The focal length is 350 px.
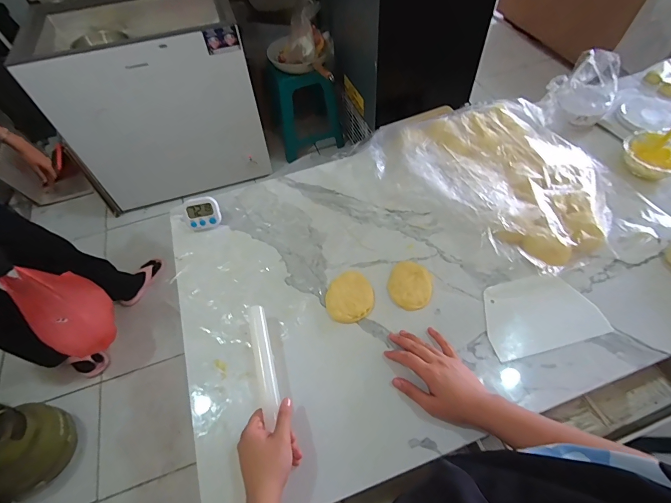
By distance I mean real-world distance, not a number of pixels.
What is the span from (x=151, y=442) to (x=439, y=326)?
1211 millimetres

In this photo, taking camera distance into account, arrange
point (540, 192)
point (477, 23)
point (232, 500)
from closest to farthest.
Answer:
1. point (232, 500)
2. point (540, 192)
3. point (477, 23)

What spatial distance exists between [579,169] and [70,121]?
167.5 centimetres

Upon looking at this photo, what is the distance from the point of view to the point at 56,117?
132.7 cm

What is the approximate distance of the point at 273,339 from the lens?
0.566 metres

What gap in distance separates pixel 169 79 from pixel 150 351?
1070 mm

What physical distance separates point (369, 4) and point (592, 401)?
52.28 inches

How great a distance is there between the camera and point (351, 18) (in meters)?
1.384

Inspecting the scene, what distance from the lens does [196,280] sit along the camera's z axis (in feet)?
2.055

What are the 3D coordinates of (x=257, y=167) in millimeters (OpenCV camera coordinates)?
(-391, -423, 1776)

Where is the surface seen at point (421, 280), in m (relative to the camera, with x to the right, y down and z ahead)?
(0.146, 0.049, 0.600)

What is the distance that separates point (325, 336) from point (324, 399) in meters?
0.095

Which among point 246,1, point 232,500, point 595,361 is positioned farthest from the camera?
point 246,1

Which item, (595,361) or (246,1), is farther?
(246,1)

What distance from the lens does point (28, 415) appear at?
41.40 inches

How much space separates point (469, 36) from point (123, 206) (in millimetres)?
1701

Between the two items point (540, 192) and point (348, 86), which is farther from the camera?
point (348, 86)

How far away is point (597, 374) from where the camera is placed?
50.2 centimetres

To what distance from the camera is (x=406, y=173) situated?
67.5cm

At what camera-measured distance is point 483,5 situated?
4.190 feet

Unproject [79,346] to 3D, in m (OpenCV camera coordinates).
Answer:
(-0.817, 0.305, 1.123)

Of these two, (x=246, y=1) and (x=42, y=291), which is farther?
(x=246, y=1)

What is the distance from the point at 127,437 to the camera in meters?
1.233
